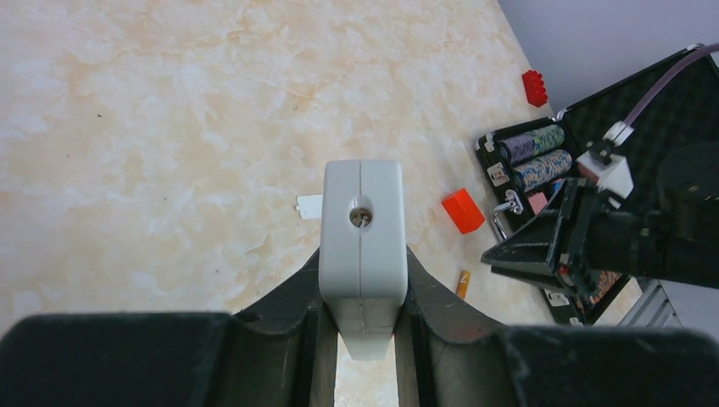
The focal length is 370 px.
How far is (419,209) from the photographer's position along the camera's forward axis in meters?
0.44

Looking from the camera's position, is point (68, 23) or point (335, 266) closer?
point (335, 266)

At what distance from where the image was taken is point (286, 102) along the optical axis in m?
0.39

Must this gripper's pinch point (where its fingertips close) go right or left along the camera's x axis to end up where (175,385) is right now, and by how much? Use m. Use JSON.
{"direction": "left", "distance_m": 0.016}

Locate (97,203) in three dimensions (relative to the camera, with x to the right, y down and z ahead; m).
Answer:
(-0.202, 0.000, 0.273)

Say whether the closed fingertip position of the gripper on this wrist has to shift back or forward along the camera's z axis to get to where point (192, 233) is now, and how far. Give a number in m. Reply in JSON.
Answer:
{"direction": "forward", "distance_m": 0.152}

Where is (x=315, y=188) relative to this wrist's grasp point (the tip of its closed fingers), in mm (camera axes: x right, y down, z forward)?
(-51, -35, 228)

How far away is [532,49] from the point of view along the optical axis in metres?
0.79

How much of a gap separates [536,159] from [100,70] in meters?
0.54

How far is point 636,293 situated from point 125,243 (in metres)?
0.79

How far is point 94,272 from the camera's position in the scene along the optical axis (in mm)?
259

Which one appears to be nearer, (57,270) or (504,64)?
(57,270)

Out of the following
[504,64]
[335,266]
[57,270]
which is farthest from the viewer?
[504,64]

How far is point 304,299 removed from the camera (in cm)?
8.7

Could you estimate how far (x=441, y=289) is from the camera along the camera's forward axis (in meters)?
0.09

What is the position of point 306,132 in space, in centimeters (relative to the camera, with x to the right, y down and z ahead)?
(-6.3, -7.6, 39.4)

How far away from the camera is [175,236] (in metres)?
0.29

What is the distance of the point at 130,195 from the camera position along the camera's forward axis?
0.939 feet

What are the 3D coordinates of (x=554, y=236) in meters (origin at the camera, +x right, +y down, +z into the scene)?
(0.183, 0.032, 0.353)

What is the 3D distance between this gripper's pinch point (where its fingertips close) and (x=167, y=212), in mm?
218

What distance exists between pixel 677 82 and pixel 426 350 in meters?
0.70

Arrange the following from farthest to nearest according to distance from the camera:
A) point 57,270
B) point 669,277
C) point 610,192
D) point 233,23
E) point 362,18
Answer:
point 362,18 → point 233,23 → point 610,192 → point 669,277 → point 57,270

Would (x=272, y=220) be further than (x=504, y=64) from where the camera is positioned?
No

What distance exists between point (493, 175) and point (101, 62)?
46.1 centimetres

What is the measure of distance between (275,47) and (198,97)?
0.12 m

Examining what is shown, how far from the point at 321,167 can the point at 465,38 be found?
1.352 feet

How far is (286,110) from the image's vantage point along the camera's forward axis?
38.9 cm
